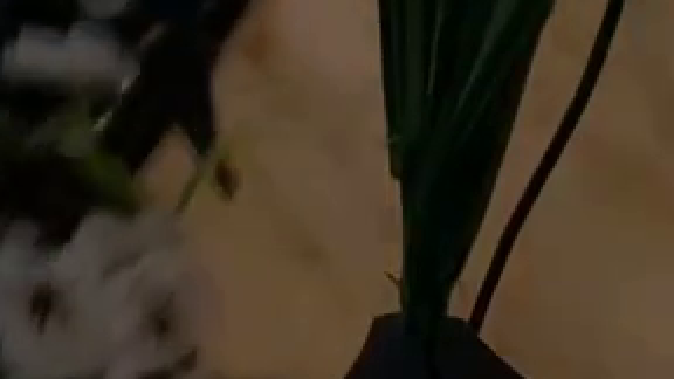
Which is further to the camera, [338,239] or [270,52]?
[270,52]

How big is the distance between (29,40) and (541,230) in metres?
0.28

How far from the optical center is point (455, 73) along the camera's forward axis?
0.10 meters

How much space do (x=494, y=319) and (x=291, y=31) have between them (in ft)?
1.08

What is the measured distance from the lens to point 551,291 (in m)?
0.41

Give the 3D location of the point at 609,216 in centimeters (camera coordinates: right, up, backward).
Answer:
(14.5, -1.4, -39.9)

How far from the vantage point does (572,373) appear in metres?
0.39

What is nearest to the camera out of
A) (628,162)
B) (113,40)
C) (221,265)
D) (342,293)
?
(113,40)

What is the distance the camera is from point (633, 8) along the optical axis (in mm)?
426

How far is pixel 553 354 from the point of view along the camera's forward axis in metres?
0.40

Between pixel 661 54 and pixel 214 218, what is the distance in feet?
1.26

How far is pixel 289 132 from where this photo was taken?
0.61m

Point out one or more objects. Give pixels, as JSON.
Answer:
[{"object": "green stem", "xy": [422, 146]}]

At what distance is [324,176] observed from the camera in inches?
22.32

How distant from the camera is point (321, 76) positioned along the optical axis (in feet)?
1.98

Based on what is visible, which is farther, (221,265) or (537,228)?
(221,265)

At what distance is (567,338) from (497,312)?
0.152 feet

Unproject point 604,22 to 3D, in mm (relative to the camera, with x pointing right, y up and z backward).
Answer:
(154, 96, -436)
